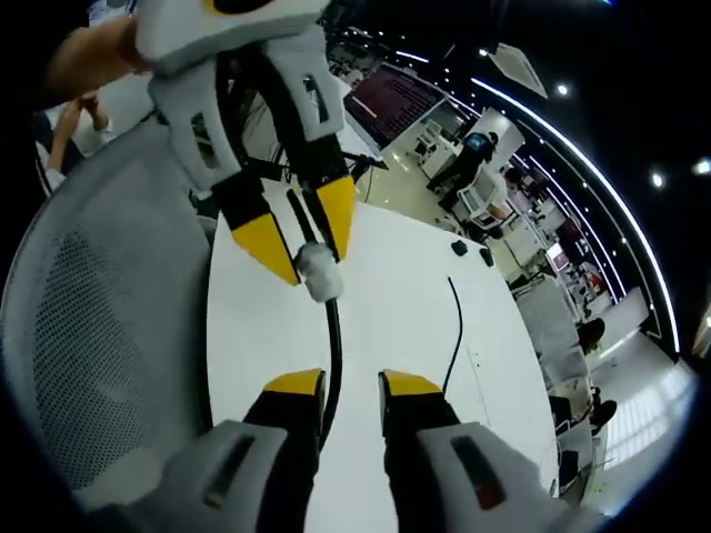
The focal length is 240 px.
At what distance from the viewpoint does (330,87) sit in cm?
8.4

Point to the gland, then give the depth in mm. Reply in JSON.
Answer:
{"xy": [317, 270], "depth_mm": 113}

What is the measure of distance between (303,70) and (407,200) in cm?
294.1

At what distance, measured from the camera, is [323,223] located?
0.385 ft

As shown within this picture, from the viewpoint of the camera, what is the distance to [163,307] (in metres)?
0.22

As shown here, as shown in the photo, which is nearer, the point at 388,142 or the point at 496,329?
the point at 388,142

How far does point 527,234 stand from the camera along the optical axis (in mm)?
3961

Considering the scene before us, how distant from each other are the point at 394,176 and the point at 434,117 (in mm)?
3157

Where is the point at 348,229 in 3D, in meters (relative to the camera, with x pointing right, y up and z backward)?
(-0.004, 0.020, -0.120)

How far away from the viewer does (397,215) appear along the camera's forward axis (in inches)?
28.29

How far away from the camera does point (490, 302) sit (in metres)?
0.75

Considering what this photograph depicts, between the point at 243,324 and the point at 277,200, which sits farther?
the point at 277,200

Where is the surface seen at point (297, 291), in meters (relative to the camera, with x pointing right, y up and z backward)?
(-0.096, -0.037, -0.378)

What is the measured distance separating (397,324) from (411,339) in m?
0.04

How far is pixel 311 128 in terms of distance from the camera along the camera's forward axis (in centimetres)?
9.0

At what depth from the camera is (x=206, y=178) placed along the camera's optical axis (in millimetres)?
76

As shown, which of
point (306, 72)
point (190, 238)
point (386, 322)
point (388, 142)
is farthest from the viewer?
point (388, 142)

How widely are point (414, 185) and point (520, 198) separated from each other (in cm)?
164.9

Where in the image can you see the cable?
[336,356]
